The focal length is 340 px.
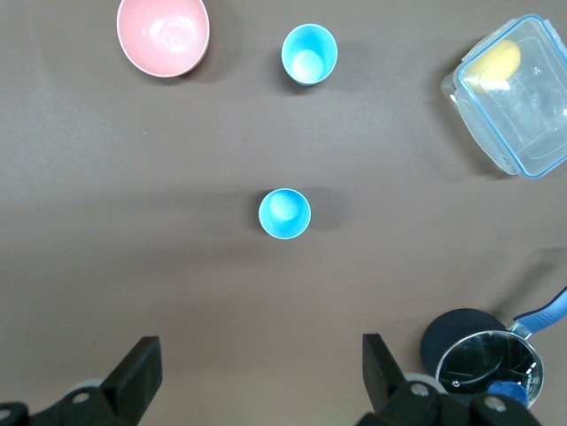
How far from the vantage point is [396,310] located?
622 millimetres

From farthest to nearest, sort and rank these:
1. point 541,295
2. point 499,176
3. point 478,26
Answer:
point 541,295
point 499,176
point 478,26

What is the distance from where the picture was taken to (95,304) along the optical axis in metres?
0.635

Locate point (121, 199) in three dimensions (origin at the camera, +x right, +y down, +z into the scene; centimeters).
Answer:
(-28.5, -2.6, 59.3)

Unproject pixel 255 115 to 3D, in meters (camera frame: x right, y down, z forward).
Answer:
(-0.049, -0.161, 0.559)

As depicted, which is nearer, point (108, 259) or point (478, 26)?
point (478, 26)

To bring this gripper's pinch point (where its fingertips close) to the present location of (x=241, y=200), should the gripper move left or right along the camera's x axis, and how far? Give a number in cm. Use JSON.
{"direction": "left", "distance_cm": 6.5}

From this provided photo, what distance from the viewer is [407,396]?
10.2cm

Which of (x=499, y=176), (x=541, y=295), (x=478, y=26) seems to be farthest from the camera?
(x=541, y=295)

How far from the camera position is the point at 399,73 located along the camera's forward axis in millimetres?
538

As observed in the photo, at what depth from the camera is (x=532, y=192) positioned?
56.9 centimetres

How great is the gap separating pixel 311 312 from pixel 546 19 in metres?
0.569

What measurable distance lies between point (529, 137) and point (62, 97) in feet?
2.416

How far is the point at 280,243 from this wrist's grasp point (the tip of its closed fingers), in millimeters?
439

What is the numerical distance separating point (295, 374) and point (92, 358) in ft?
1.294

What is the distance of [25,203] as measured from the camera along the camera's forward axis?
0.599m

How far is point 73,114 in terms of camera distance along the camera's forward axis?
566mm

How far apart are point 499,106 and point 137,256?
63.4 centimetres

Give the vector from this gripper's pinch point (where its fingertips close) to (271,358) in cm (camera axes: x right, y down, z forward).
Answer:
(-1.6, 21.2, 48.3)

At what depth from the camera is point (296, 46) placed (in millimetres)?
523

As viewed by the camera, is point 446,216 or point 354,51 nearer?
point 354,51

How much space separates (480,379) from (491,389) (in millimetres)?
19

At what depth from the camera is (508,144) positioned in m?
0.500

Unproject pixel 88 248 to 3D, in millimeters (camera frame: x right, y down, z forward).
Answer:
(-356, 61, 613)

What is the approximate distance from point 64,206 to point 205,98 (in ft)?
1.031

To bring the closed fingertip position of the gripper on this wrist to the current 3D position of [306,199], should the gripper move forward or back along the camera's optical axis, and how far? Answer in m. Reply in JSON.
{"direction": "forward", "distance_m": 0.387}

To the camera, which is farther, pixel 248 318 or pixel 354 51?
pixel 248 318
